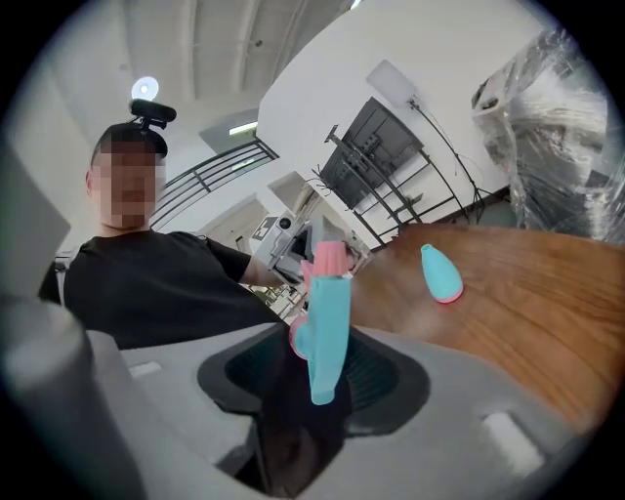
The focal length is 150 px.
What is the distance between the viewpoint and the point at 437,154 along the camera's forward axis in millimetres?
1016

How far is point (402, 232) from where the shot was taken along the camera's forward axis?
770 mm

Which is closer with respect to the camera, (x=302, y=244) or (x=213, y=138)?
(x=302, y=244)

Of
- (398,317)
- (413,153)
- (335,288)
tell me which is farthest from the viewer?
(413,153)

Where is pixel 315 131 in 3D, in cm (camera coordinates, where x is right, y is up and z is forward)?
(1.5, 167.7, 174.8)

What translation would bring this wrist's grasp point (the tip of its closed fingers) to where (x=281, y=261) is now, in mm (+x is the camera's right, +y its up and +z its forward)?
(-42, 37, 111)

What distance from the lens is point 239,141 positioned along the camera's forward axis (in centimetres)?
285.9

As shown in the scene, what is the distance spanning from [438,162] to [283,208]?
7.231 ft

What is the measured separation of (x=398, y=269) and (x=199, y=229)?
2464 millimetres

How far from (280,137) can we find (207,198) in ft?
5.464

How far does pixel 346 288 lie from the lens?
7.3 centimetres

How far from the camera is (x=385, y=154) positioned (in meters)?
1.255

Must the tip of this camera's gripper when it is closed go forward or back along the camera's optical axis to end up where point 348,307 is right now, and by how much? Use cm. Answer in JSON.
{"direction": "back", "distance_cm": 3.4}

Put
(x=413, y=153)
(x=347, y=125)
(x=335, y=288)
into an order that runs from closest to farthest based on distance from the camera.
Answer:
(x=335, y=288) < (x=413, y=153) < (x=347, y=125)

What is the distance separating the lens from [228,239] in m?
3.260

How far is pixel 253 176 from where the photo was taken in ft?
7.867

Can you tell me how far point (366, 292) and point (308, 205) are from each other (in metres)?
4.411

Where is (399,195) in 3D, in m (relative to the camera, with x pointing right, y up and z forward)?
(0.871, 0.563, 1.345)

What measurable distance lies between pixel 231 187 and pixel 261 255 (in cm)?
260.6

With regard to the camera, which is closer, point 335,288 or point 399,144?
point 335,288

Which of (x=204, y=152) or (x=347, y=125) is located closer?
(x=347, y=125)

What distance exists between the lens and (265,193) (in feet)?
7.818

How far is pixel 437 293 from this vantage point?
0.281 m

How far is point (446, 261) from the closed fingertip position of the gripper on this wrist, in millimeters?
335

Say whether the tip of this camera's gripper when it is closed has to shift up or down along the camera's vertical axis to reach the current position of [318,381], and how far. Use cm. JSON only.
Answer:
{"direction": "down", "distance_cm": 3.4}

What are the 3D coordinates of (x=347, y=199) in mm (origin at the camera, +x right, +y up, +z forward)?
(430, 678, 1885)

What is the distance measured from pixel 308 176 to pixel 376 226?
4.894ft
